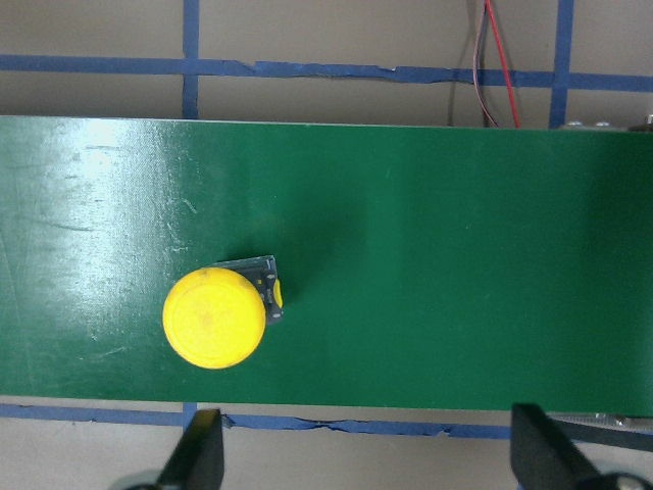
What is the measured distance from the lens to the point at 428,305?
24.8cm

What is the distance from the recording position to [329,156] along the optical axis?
240 millimetres

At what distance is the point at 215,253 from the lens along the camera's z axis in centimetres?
24.8

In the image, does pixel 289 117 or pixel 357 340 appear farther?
pixel 289 117

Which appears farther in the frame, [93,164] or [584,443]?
[584,443]

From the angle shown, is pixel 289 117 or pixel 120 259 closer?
pixel 120 259

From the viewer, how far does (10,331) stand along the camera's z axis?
254 millimetres

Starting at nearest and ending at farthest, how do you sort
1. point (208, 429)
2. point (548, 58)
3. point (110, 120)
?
point (208, 429), point (110, 120), point (548, 58)

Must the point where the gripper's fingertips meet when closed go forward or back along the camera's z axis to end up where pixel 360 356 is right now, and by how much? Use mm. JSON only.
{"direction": "forward", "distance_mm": 91}

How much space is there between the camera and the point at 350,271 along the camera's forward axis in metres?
0.247

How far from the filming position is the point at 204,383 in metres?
0.254

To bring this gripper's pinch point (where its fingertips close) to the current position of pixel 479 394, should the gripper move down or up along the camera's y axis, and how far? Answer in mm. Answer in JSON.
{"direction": "down", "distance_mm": 22}

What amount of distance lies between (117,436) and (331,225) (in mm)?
231

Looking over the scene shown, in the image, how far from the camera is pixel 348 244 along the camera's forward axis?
0.246 m

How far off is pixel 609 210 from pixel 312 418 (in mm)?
227

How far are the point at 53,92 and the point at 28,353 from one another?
0.548 feet

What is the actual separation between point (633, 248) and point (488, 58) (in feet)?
0.471

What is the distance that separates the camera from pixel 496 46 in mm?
299

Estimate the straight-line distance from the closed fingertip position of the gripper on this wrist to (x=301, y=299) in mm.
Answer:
97

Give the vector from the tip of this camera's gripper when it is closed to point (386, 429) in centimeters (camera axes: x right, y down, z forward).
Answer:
(2.9, 7.2, 17.3)

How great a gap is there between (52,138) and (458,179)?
0.208 meters

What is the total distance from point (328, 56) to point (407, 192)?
0.118 metres

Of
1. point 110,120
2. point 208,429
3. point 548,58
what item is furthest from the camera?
point 548,58

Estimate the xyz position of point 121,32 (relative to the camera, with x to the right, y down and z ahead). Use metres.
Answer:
(-0.132, -0.136, 0.302)

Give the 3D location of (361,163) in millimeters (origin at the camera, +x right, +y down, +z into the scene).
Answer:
(17, -41, 240)

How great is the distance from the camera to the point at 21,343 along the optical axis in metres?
0.255

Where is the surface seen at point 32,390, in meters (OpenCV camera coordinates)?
(-0.160, 0.079, 0.256)
